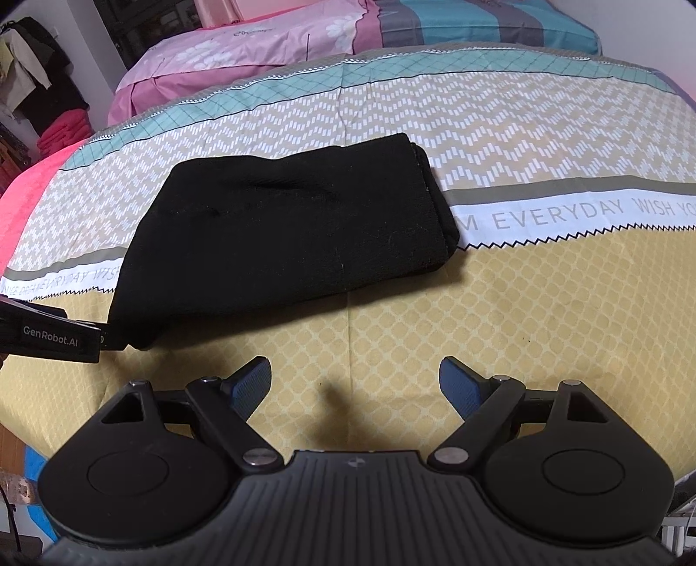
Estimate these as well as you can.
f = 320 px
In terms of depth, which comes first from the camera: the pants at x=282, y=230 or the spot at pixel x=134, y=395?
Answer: the spot at pixel x=134, y=395
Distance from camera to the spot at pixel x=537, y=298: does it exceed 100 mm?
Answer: yes
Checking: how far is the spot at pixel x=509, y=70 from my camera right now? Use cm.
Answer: 39 cm
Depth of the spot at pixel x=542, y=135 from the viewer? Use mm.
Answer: 296 mm
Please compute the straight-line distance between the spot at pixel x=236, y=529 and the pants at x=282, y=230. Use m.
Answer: 0.20 m
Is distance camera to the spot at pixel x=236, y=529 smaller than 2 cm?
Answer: no
